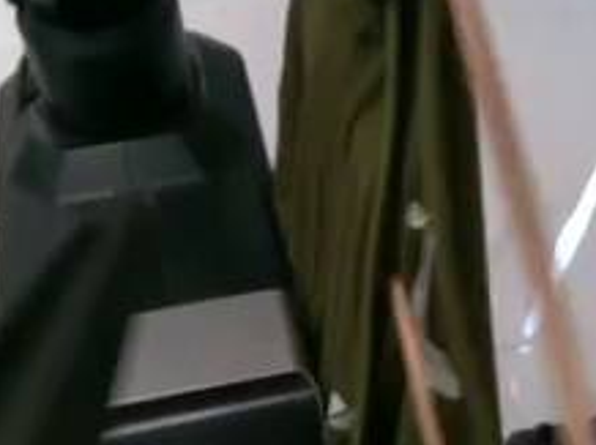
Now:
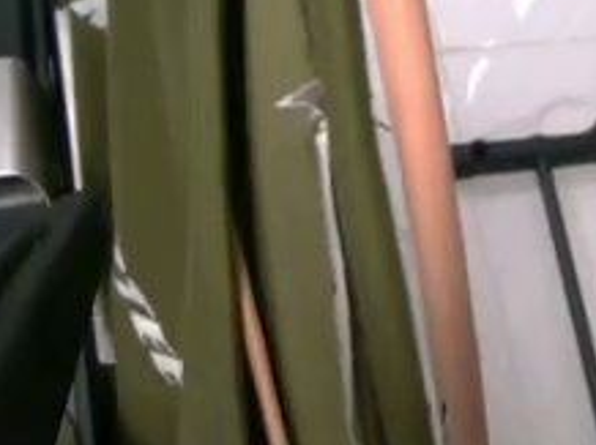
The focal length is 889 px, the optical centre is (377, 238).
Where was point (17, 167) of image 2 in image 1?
[297, 366]
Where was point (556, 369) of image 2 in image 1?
out of view
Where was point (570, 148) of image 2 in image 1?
out of view
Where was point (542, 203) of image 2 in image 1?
out of view
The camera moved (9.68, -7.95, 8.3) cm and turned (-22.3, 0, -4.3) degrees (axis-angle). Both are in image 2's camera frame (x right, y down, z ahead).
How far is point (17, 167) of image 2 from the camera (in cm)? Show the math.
Match in image 1: (297, 366)
Lens distortion: small
Corrected for the turn = (297, 366) rotated by (22.3, 0, 4.3) degrees = (299, 8)
Shift in x = 299 - 17 = 282 px
Pixels from centre = 299 - 377 = -78 px
Depth = (focal length * move right - pixels from centre * move ahead) / shift = (889 * 9.68 - (-78) * 8.3) / 282 = (8605.52 - (-647.4)) / 282 = 9252.92 / 282 = 32.8 cm
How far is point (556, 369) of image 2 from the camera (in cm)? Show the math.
Match in image 1: out of view, so can't triangulate
Estimated depth: about 108.0 cm
